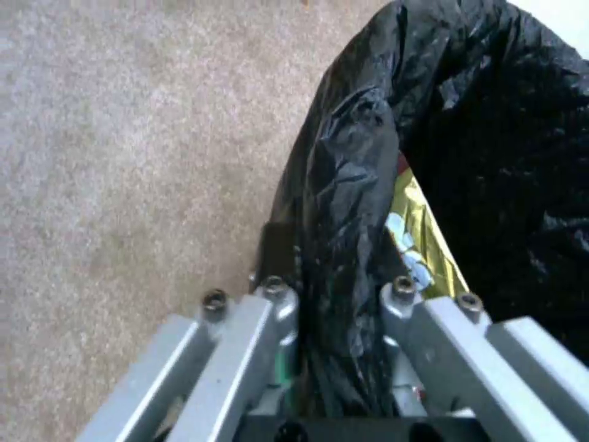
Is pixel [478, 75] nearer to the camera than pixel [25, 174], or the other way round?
pixel [478, 75]
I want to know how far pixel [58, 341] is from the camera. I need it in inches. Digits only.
10.0
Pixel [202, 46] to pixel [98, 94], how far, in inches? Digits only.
5.9
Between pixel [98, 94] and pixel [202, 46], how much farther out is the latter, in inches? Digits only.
3.5
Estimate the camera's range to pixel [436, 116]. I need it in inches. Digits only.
7.1
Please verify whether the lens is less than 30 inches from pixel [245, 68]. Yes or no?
yes
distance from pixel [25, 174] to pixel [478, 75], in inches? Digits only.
15.0
